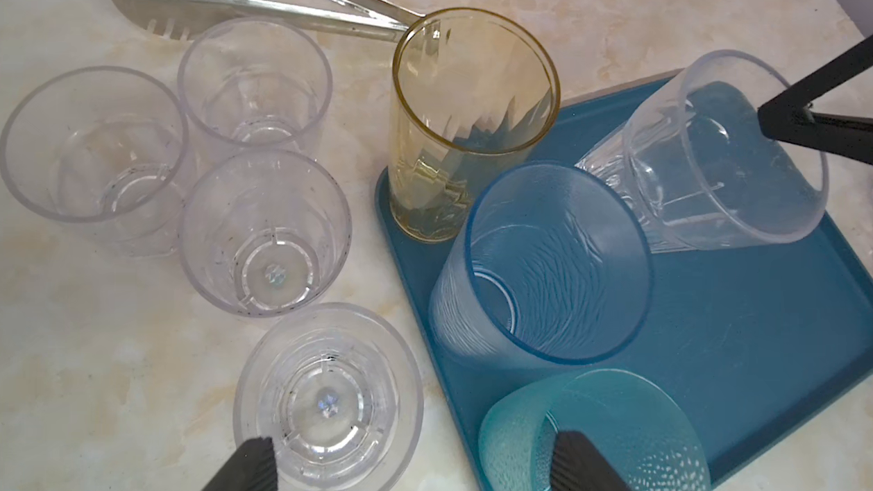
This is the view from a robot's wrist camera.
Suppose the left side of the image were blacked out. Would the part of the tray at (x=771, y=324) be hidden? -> no
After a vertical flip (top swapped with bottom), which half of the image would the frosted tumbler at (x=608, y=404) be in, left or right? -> right
